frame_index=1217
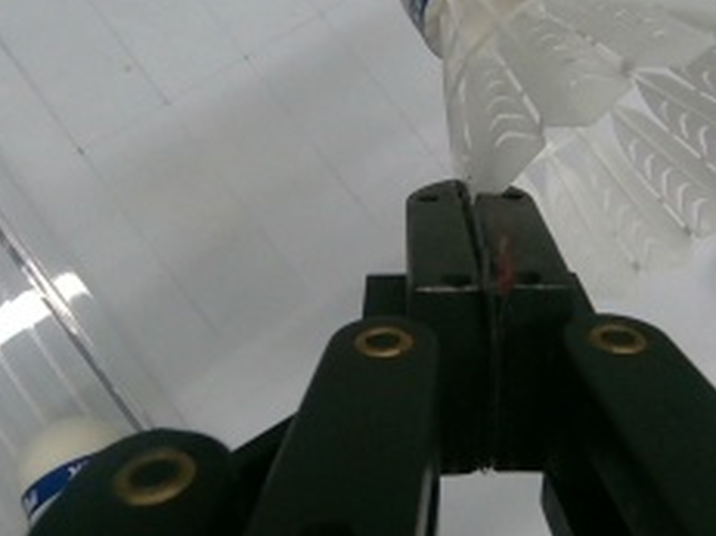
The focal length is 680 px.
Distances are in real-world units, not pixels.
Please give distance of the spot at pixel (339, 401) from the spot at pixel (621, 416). Approximately 2.9 centimetres
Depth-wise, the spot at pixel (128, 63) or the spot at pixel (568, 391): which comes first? The spot at pixel (568, 391)
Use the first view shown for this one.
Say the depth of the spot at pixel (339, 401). Approximately 7.0 centimetres
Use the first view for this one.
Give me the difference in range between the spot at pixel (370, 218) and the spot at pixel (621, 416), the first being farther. Approximately 15.0 centimetres
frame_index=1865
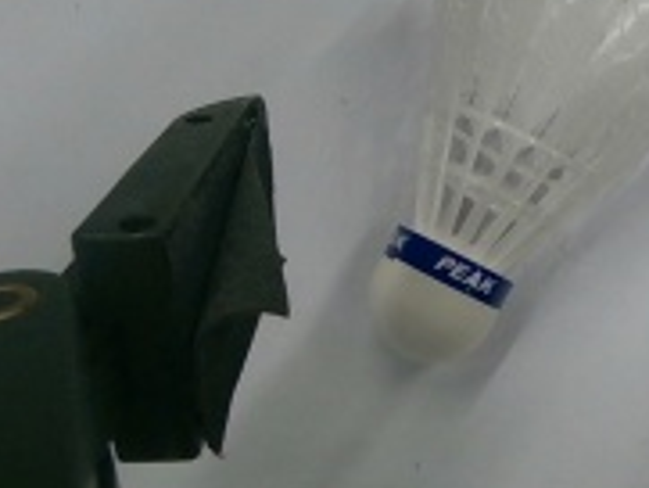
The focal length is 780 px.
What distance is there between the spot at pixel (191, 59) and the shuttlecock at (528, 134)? Approximately 8.3 centimetres
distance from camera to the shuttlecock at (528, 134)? Approximately 13.4 centimetres
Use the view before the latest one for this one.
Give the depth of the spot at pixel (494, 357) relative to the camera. Approximately 8.7 centimetres
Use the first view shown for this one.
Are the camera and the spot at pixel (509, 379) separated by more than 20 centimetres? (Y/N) N
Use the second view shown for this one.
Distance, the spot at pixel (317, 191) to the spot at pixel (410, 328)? Approximately 4.2 centimetres
